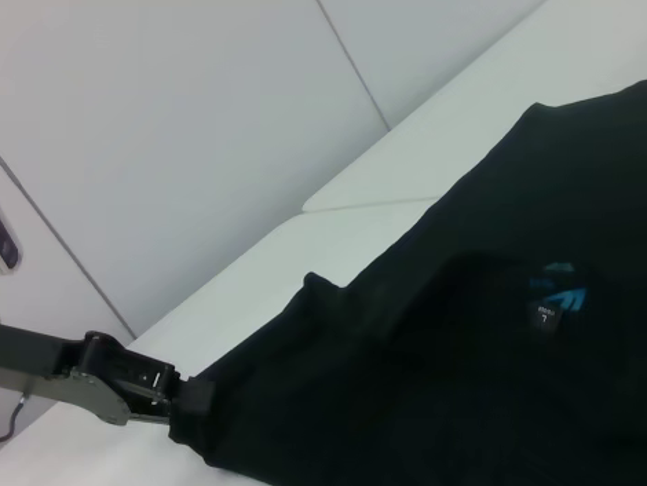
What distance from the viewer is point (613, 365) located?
372 millimetres

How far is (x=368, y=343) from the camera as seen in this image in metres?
0.52

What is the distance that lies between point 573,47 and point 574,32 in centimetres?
5.7

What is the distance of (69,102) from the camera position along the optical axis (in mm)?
850

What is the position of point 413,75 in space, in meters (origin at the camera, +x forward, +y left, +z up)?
(1.034, -0.112, 0.209)

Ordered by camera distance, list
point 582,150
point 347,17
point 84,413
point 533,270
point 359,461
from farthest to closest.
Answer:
point 347,17 > point 84,413 > point 582,150 > point 533,270 > point 359,461

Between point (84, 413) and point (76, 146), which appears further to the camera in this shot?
point (76, 146)

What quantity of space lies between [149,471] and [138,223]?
383 mm

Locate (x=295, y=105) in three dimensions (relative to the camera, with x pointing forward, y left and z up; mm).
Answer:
(963, 32, 158)

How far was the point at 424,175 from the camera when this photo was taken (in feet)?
2.54

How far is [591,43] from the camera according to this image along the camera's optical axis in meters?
0.84

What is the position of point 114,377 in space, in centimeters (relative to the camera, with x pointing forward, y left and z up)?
(47.6, 11.7, -7.6)

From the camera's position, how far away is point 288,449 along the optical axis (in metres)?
0.47

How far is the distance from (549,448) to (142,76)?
65.7cm

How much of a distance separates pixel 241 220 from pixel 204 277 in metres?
0.08

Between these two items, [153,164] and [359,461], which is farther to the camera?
[153,164]

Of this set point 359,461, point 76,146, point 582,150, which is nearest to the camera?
point 359,461

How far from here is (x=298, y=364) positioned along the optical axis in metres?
0.55

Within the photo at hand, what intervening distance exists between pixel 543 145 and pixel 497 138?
0.279 ft

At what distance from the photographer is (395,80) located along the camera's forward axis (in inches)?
40.30

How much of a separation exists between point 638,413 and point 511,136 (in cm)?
42.5

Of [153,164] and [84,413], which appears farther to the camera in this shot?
[153,164]

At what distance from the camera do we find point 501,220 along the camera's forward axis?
0.58m
